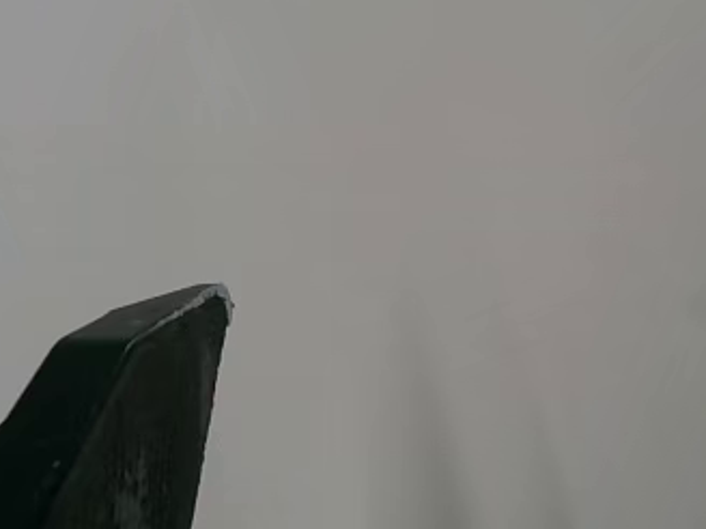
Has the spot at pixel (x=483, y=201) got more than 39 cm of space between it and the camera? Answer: nope
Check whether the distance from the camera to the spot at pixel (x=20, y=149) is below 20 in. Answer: yep
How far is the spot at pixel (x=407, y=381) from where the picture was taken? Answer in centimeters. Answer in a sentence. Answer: Seen from the camera, the spot at pixel (x=407, y=381) lies at a depth of 18.3 cm.
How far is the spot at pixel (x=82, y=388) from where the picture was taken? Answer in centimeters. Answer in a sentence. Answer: The z-distance from the camera to the spot at pixel (x=82, y=388) is 7.1 cm.
